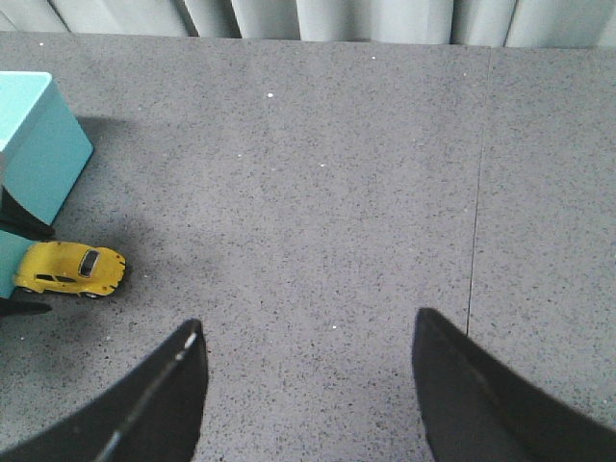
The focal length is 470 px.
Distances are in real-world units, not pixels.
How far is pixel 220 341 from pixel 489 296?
227 mm

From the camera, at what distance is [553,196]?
43.4cm

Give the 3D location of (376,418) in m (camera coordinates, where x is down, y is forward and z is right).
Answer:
(0.147, 0.353, 0.053)

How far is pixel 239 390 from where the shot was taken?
1.245 feet

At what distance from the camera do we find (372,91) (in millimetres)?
545

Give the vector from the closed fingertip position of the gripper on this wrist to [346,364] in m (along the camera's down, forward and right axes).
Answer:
(0.083, 0.262, 0.030)

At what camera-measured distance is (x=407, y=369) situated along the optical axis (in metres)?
0.369

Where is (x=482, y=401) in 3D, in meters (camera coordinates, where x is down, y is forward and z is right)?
(0.028, 0.074, 0.028)

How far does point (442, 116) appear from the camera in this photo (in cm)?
50.8

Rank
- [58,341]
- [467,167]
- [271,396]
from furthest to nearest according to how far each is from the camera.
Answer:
1. [467,167]
2. [58,341]
3. [271,396]

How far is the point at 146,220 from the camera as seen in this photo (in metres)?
0.490

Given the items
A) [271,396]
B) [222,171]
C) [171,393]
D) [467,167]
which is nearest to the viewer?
[171,393]

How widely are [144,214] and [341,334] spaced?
0.244 meters

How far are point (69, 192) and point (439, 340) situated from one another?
52.1 centimetres

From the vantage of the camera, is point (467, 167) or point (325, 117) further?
point (325, 117)

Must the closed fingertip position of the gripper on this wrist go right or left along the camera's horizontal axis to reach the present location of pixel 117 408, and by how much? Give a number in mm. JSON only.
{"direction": "left", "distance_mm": 32}

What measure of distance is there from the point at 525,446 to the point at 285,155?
463 millimetres

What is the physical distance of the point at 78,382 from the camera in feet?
1.327

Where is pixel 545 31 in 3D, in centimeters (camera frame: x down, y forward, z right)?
(-21.1, 53.6, 26.9)

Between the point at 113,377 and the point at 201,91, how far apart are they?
1.139 ft

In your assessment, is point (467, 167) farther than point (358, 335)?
Yes

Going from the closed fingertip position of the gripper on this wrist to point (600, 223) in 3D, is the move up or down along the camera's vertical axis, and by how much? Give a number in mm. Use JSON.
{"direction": "up", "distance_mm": 29}

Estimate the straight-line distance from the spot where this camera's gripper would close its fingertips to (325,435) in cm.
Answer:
26.8

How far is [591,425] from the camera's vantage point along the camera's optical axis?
2.61 inches

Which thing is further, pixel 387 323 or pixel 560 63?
pixel 560 63

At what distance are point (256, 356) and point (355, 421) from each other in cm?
9.4

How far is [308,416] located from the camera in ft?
1.185
